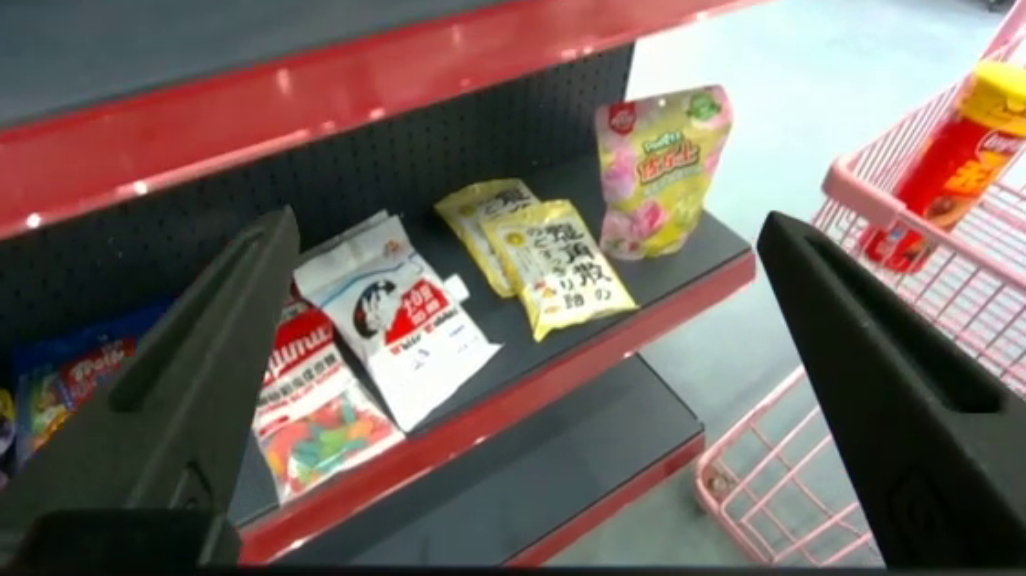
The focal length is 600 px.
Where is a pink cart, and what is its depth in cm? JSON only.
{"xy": [787, 523], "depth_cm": 99.5}
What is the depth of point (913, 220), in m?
0.52
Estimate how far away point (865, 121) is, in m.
2.04
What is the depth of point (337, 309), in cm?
63.8
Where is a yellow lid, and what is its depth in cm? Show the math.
Position in the image: (1014, 94)
Edge pixels: (1000, 129), (1023, 68)
Size in the image = sqrt((1023 - 1000)**2 + (129 - 68)**2) = 65 px
Physical size ~ 5.7 cm
Depth = focal length * physical size / size in the image = 600 * 5.7 / 65 = 52.6 cm
